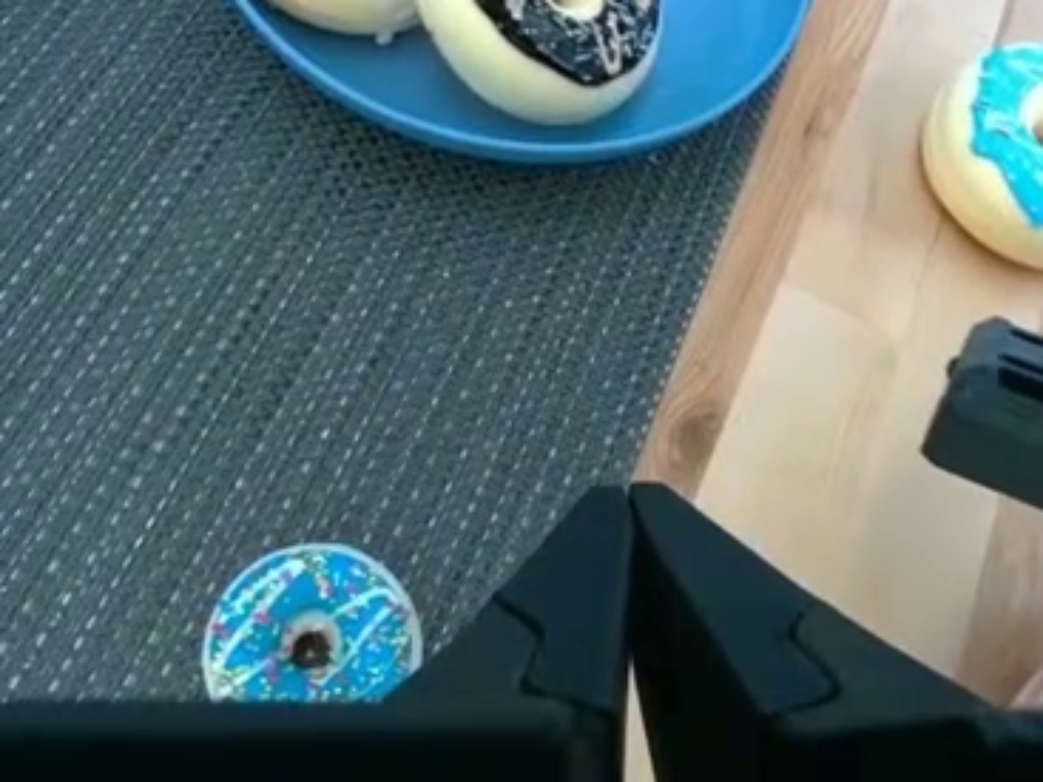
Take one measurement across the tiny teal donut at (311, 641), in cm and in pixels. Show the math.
Actual span: about 4.8 cm
Opposite edges: (208, 622), (419, 622)
Span in the image = 419 - 208 = 211 px
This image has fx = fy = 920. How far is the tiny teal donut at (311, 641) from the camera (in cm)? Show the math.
Distance = focal length * actual span / span in the image = 920 * 4.8 / 211 = 20.9 cm
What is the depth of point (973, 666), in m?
0.26
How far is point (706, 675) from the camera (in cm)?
7.0
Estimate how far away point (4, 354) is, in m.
0.24
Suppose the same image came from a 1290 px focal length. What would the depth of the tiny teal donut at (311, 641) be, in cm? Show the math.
Distance = focal length * actual span / span in the image = 1290 * 4.8 / 211 = 29.3 cm
